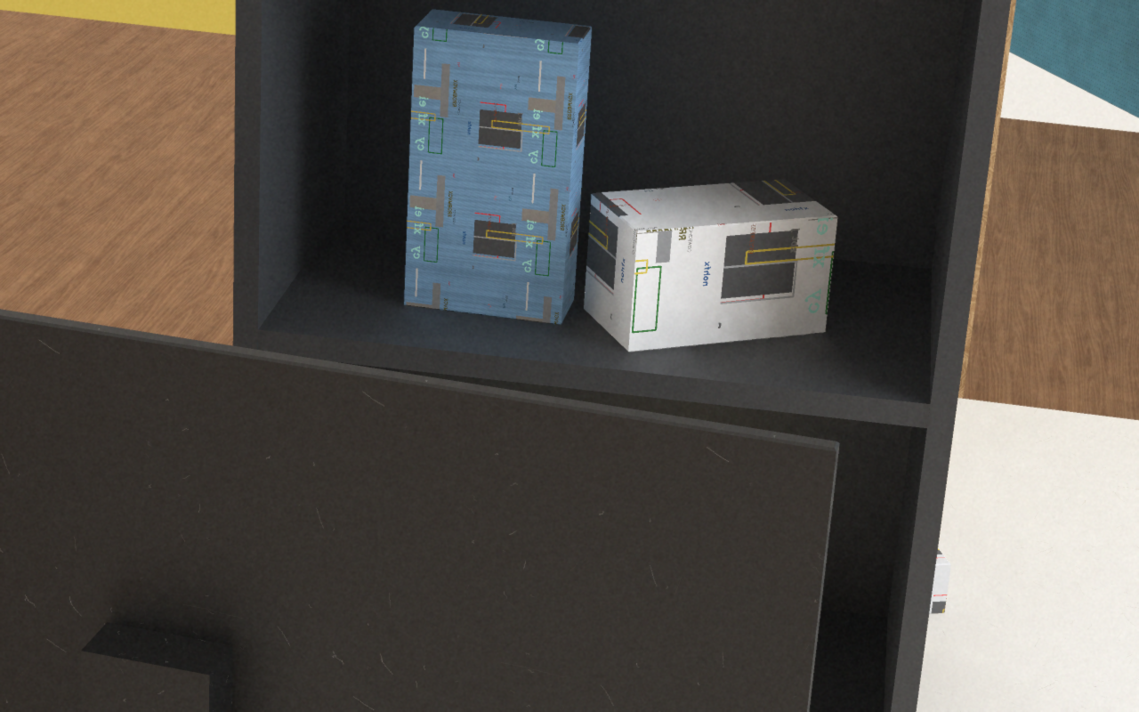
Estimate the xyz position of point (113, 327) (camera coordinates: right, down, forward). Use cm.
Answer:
(-17.9, -1.1, 95.1)

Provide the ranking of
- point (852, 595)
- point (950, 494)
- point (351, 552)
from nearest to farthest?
point (351, 552) < point (852, 595) < point (950, 494)

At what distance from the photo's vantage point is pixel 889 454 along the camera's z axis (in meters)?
1.55

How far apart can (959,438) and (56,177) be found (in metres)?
3.59

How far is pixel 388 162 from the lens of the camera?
5.010 feet

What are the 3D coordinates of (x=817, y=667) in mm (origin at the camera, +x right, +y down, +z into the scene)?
(156, 197, 1530)

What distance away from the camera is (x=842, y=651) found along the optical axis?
5.090 ft

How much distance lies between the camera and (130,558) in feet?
3.22

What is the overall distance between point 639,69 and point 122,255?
11.226ft

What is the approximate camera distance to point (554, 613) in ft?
3.09

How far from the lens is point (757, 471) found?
89.8 cm

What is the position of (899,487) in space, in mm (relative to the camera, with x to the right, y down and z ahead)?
(212, 85, 1561)

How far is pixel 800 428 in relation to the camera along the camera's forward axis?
1556mm

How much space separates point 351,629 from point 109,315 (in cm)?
360.7

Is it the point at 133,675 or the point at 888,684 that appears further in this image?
the point at 888,684

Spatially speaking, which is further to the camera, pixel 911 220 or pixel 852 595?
pixel 852 595

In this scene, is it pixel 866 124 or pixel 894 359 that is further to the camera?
pixel 866 124

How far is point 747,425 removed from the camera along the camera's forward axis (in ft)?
5.12

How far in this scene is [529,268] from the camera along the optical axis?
1.37 meters

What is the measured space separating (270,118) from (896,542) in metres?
0.52

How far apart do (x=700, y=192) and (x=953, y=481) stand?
0.53 meters

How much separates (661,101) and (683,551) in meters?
0.61

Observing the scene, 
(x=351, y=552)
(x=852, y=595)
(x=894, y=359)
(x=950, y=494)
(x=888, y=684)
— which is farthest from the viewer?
(x=950, y=494)
